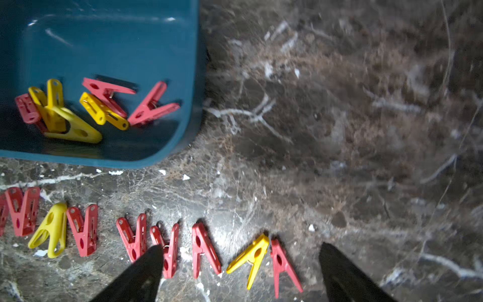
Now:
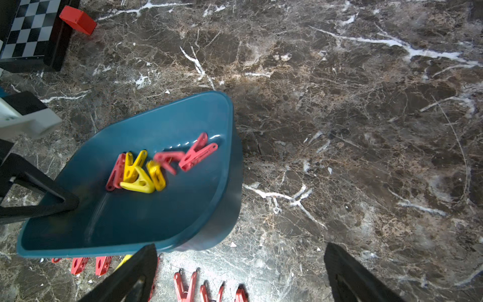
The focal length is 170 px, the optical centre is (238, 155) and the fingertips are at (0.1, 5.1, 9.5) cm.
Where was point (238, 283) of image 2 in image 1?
[196, 217]
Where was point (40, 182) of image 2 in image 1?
out of view
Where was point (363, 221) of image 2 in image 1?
[333, 129]
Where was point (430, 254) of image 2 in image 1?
[400, 155]
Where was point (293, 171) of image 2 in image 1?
[252, 79]
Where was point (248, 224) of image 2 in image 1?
[201, 152]
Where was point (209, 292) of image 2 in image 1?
[164, 232]
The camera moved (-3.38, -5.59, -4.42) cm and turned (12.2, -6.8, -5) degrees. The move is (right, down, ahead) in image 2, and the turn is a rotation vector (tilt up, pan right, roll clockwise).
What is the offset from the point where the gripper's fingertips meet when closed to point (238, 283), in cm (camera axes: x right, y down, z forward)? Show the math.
Same point in image 1: (196, 217)
Lens distortion: small
Without the rotation = (196, 217) rotated by (-12.2, 6.8, 5) degrees = (206, 256)
Parallax in x = 206 - 238 = -32 px
Pixels from centre = 206 - 238 = -32 px
Depth = (focal length * move right - pixels from centre * move ahead) / parallax = (170 * (-3.38) - (-32) * (-4.42)) / (-32) = (-574.6 - 141.44) / (-32) = -716.04 / (-32) = 22.4 cm
Right of the camera ~ 0.0 cm
Down from the camera ~ 15.8 cm
From the fingertips = (right, down, depth) - fingertips = (0.0, 15.8, 22.4) - (0.1, 5.1, 9.5) = (-0.1, 10.7, 12.9) cm
Between the fingers? no
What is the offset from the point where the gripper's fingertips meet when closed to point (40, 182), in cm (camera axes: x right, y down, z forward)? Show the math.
Same point in image 1: out of view, so can't triangulate
Estimated depth ~ 19.1 cm
Right of the camera ~ -22.5 cm
Down from the camera ~ 2.8 cm
From the fingertips = (right, down, depth) - fingertips = (-22.5, 2.8, 19.1) - (0.1, 5.1, 9.5) = (-22.6, -2.3, 9.6) cm
Between the fingers? no
